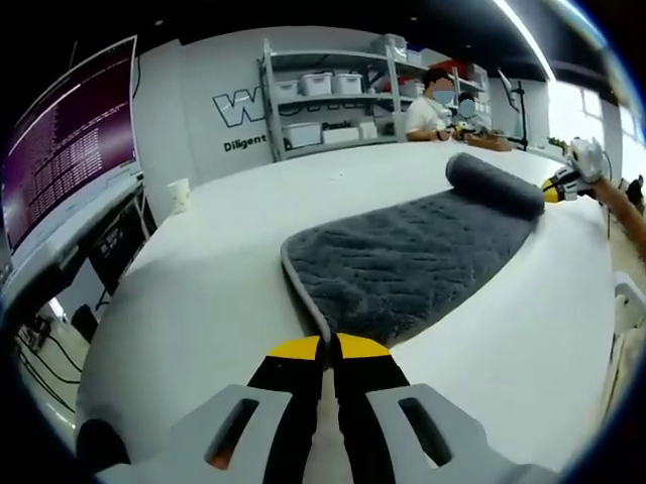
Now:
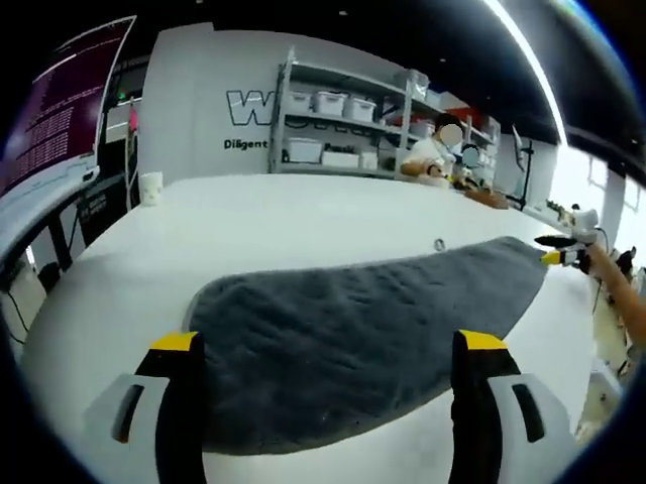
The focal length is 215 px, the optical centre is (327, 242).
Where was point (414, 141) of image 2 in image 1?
[408, 103]
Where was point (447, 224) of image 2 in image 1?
hidden
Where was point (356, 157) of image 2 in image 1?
[356, 130]
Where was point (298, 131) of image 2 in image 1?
[293, 118]
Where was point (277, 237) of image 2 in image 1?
[323, 200]
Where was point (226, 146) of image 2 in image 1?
[227, 149]
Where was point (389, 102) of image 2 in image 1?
[373, 70]
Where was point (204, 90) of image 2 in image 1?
[190, 102]
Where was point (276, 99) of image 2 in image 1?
[263, 93]
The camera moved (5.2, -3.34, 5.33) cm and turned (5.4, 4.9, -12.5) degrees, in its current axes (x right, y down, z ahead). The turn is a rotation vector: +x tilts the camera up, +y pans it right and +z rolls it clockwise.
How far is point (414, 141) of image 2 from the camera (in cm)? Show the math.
In image 1: (408, 103)
Lens distortion: too large to triangulate
Estimated depth: about 274.2 cm
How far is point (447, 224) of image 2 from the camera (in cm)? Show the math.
In image 1: hidden, so can't triangulate
Estimated depth: about 50.7 cm
